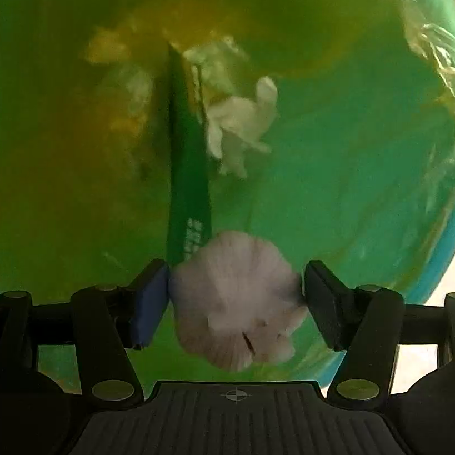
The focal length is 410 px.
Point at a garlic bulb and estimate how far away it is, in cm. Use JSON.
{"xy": [233, 302], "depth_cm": 12.3}
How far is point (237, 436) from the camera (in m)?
0.05
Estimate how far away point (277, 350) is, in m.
0.13
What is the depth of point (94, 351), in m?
0.07
